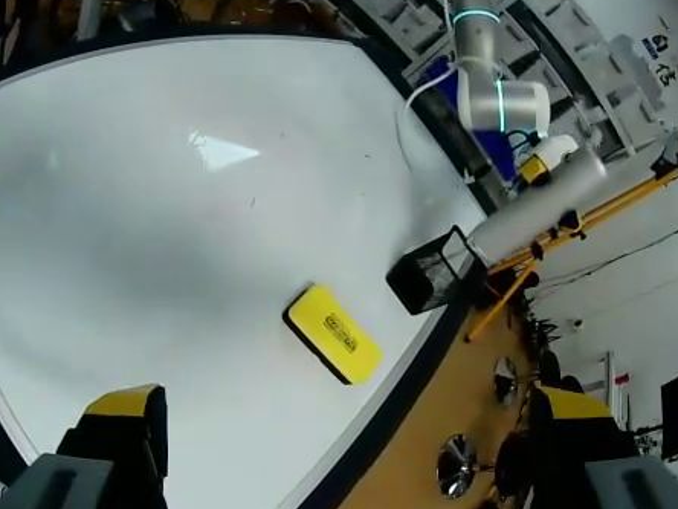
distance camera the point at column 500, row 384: Approximately 73.4 inches
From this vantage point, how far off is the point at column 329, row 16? Approximately 74.1 inches
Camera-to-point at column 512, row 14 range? Approximately 48.5 inches
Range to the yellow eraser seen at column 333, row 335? Approximately 12.6 inches
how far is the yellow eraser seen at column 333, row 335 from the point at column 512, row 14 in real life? Approximately 76.9 inches
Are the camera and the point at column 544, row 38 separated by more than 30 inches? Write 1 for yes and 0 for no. 1
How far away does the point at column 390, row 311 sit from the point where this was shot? Approximately 16.4 inches
